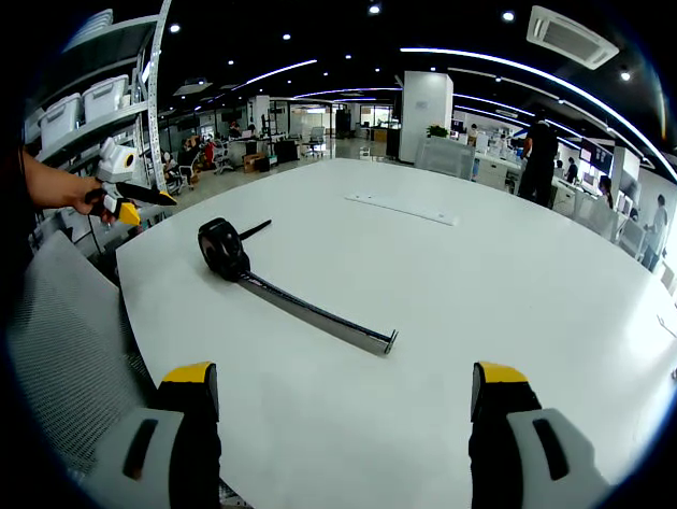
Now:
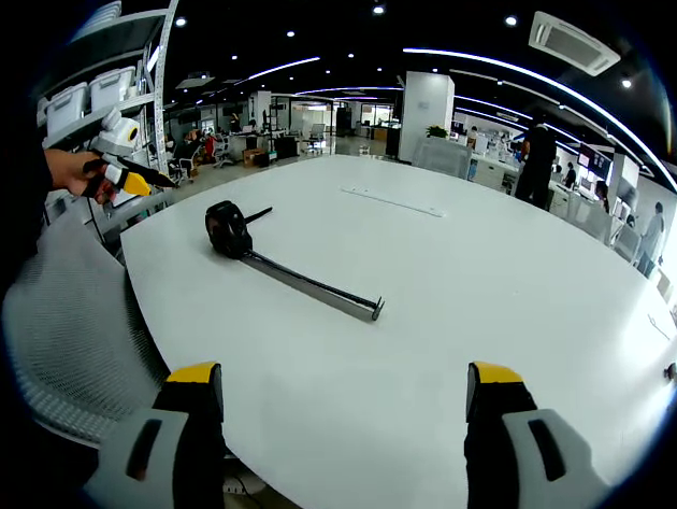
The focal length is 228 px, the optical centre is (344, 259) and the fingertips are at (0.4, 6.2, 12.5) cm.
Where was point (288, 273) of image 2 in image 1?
[287, 299]
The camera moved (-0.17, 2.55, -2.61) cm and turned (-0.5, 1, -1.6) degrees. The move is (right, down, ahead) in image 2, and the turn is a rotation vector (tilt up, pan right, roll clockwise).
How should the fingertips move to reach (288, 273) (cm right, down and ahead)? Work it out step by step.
In image 1: (287, 299)
Lens distortion: small
Without the rotation = (287, 299) rotated by (0.5, -1, 1.6) degrees = (282, 295)
Shift in y = 295 - 273 = 22 px
Pixels from centre = 295 - 259 = 36 px
Depth = (focal length * move down - pixels from centre * move ahead) / shift = (228 * 2.55 - 36 * (-2.61)) / 22 = (581.4 - (-93.96)) / 22 = 675.36 / 22 = 30.7 cm
Right of the camera ~ -7.8 cm
Down from the camera ~ 2.0 cm
Offset = (right, down, depth) - fingertips = (-7.8, 2.0, 30.7) - (0.4, 6.2, 12.5) = (-8.2, -4.2, 18.2) cm
Would closing now pinch that exact spot? no
